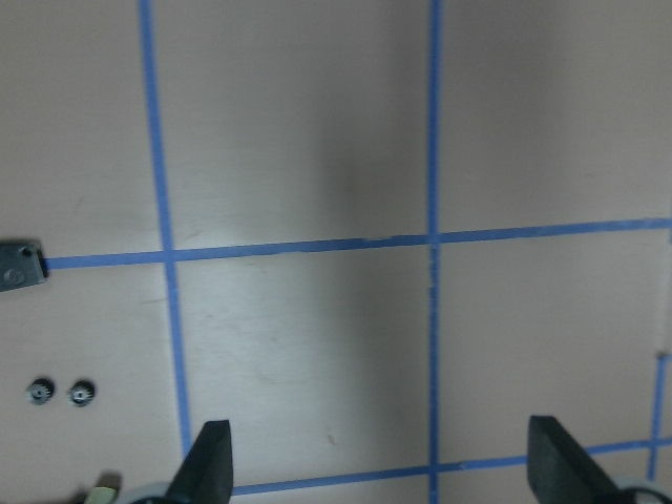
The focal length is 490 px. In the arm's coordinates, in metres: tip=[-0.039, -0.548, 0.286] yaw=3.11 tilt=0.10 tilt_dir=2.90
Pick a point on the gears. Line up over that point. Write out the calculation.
Gears: pixel (40, 392)
Spot straight below the gripper: (322, 274)
Offset right in the image ≈ -0.257 m
Offset up in the image ≈ -0.098 m
Image right, in the arm's axes = (cos(yaw), sin(yaw)) = (cos(3.11), sin(3.11)) = (-1.000, 0.032)
Image up, in the arm's axes = (-sin(yaw), cos(yaw)) = (-0.032, -1.000)
Move = offset right × image right + offset up × image up = -0.257 × (-1.000, 0.032) + (-0.098) × (-0.032, -1.000) = (0.260, 0.090) m
Target = tip + move = (-0.039, -0.548) + (0.260, 0.090) = (0.221, -0.458) m
Distance to move = √(0.260² + 0.090²) = 0.275 m
Already lined up (within 0.02 m)? 0.275 ≥ 0.02, so no
